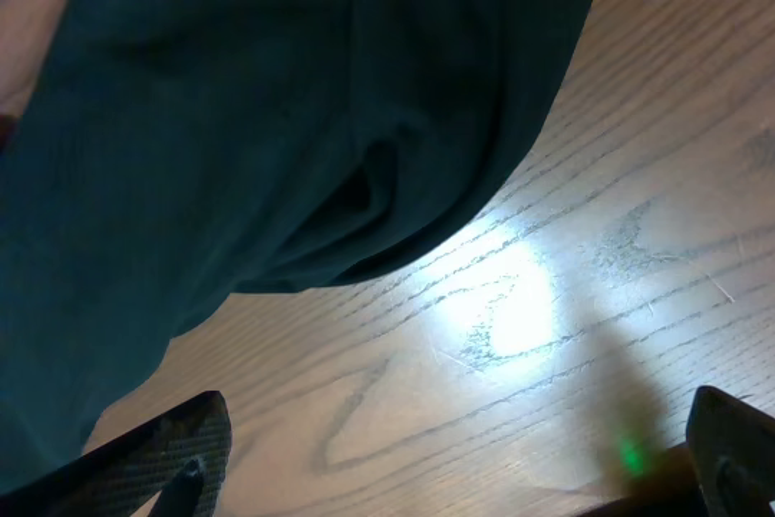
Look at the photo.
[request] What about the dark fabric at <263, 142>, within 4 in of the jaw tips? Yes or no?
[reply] no
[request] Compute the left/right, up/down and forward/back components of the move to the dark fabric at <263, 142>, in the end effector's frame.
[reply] 3.2 in left; 1.3 in up; 4.9 in forward
